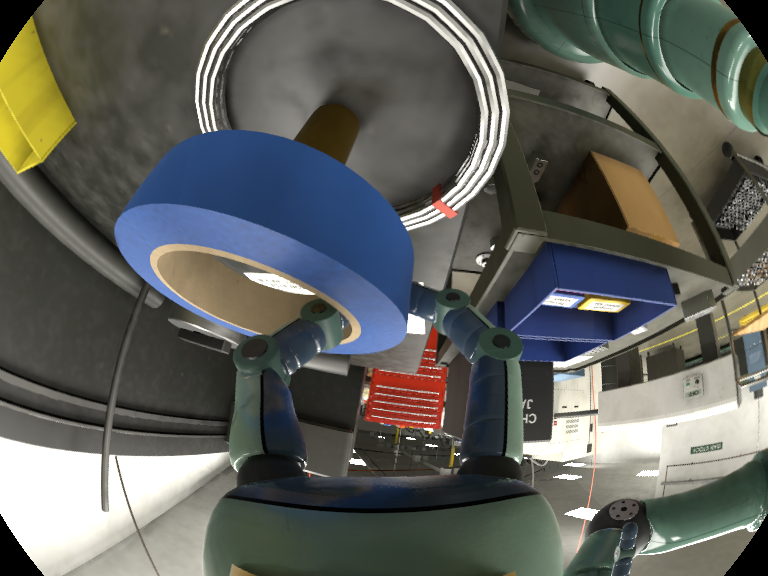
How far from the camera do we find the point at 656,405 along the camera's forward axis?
1195 millimetres

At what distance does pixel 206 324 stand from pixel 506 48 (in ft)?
3.997

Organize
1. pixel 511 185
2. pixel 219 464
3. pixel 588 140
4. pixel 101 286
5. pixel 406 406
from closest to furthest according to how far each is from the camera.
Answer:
pixel 511 185, pixel 101 286, pixel 588 140, pixel 406 406, pixel 219 464

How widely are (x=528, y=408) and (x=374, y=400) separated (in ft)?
5.332

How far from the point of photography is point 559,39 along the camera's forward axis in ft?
1.361

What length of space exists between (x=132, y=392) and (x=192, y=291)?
73.1 cm

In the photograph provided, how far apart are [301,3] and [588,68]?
1150 millimetres

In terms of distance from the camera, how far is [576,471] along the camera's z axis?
910.5 centimetres

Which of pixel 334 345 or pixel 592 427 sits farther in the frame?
pixel 592 427

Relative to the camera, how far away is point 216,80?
0.345 feet

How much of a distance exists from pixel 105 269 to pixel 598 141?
3.736 ft

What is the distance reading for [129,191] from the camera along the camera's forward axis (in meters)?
0.219

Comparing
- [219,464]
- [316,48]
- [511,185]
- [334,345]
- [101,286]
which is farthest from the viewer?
[219,464]

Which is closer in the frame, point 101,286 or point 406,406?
point 101,286

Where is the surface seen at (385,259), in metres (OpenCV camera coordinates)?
(0.000, -0.007, 0.064)

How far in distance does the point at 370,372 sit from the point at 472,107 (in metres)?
6.025

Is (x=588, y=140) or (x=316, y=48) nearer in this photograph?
(x=316, y=48)

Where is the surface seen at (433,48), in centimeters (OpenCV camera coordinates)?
(2.6, -12.5, 9.9)

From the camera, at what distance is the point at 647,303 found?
0.888 ft

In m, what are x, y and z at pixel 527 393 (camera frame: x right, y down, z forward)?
(0.305, 0.224, 0.485)

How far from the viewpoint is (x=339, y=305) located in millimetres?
71

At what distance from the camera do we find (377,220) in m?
0.063

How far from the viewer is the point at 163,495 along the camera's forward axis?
2.488 m
